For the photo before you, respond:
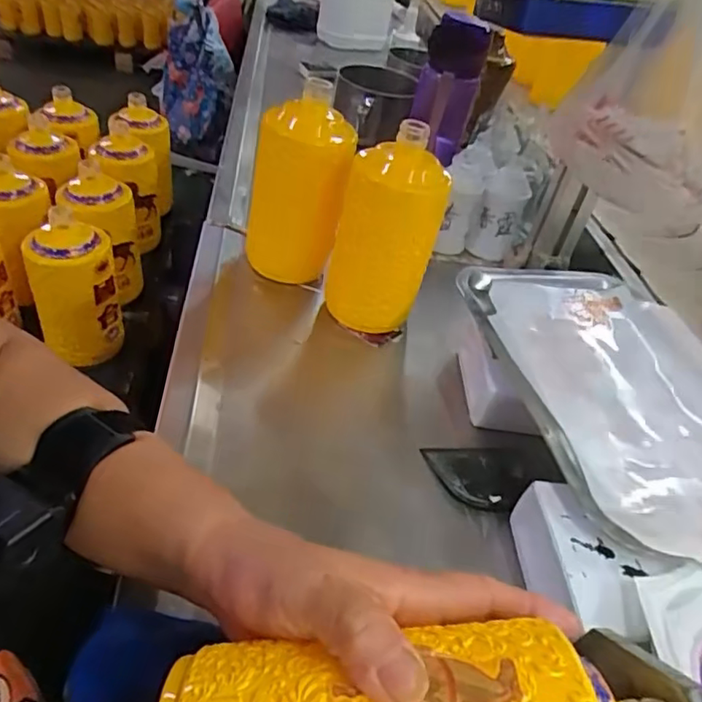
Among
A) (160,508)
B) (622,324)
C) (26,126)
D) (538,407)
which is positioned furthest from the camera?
(26,126)

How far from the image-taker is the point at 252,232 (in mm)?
623

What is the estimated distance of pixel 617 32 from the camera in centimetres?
46.8

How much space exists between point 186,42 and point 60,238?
657mm

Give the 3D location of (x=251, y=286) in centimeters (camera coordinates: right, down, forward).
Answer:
(-10.2, -6.5, 59.3)

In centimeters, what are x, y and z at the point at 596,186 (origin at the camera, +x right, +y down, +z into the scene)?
(24.2, -16.2, 57.9)

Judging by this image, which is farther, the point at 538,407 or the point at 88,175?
the point at 88,175

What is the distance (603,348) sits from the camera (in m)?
0.524

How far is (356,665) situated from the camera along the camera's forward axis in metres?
0.206

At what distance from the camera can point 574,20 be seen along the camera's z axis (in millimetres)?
475

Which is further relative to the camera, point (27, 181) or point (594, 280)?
point (27, 181)

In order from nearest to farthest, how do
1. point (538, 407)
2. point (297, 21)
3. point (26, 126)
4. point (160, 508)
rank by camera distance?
point (160, 508)
point (538, 407)
point (26, 126)
point (297, 21)

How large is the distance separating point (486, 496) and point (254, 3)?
1.572m

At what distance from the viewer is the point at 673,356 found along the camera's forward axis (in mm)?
528

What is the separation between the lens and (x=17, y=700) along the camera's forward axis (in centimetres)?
26.8

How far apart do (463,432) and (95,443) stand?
0.980 feet

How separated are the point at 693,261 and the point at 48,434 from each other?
73.0 centimetres

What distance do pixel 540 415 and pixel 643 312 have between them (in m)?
0.202

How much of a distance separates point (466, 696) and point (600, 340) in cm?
39.9

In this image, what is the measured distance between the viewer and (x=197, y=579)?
0.862 feet

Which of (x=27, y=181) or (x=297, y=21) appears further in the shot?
(x=297, y=21)

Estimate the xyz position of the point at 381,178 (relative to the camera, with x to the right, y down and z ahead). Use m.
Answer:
(0.025, -0.139, 0.470)

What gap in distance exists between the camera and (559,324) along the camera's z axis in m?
0.550
